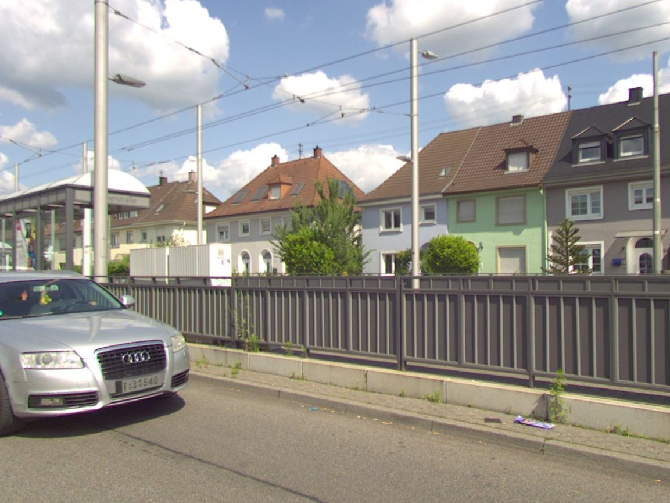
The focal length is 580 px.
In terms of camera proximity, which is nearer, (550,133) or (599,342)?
(599,342)

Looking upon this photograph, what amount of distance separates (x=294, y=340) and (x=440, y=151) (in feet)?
115

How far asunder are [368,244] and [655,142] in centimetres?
1910

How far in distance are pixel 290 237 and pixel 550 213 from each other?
1609 centimetres

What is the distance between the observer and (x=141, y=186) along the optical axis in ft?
42.4

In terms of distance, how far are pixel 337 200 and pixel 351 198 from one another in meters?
1.42

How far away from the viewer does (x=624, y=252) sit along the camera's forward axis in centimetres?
2895

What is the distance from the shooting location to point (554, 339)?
15.8 feet

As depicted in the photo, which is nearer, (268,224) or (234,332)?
(234,332)

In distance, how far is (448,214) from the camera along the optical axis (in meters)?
35.6

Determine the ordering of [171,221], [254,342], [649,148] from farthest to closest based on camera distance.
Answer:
[171,221], [649,148], [254,342]

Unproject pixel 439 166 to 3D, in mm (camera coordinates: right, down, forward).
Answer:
(7009, -5568, 38789)

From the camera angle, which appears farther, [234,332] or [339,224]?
[339,224]

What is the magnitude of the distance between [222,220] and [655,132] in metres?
33.9

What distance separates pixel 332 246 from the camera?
36.6m

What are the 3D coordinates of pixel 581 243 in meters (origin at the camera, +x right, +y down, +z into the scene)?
(13.06, -0.40, 30.37)

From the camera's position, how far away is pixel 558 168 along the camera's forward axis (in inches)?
1261

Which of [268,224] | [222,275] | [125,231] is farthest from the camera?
[125,231]

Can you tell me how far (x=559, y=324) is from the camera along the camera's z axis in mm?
4836

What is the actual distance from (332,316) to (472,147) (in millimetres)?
33699

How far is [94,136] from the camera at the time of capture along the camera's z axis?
36.3 ft

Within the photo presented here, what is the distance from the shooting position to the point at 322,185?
39783 mm

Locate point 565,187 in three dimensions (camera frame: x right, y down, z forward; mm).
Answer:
(12358, -3318, 30889)
